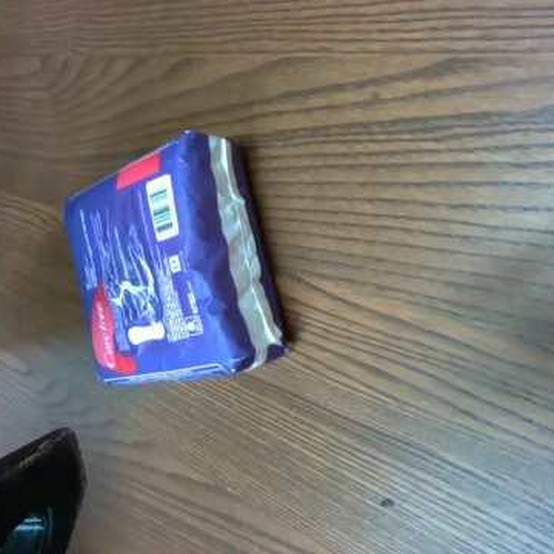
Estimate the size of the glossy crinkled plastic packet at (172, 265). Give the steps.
True span ≈ 12.2 cm
Endpoints: (149, 155), (196, 378)
Span in pixels = √((196 − 149)² + (378 − 155)²) = 228 px
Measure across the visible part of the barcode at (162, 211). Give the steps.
True span ≈ 3.2 cm
Endpoints: (157, 179), (167, 238)
Span in pixels = √((167 − 157)² + (238 − 179)²) = 60 px
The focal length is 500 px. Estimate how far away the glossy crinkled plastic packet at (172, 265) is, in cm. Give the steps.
Distance = focal length × true span ÷ span in pixels = 500 × 12.2 ÷ 228 = 26.8 cm
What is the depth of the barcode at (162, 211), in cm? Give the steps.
Distance = focal length × true span ÷ span in pixels = 500 × 3.2 ÷ 60 = 26.7 cm
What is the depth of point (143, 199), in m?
0.27
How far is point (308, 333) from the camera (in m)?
0.29
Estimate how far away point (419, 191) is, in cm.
24.4
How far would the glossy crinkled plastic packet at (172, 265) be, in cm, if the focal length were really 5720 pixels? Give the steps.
Distance = focal length × true span ÷ span in pixels = 5720 × 12.2 ÷ 228 = 306.1 cm
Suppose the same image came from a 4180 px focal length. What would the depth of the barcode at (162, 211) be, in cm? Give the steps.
Distance = focal length × true span ÷ span in pixels = 4180 × 3.2 ÷ 60 = 222.9 cm
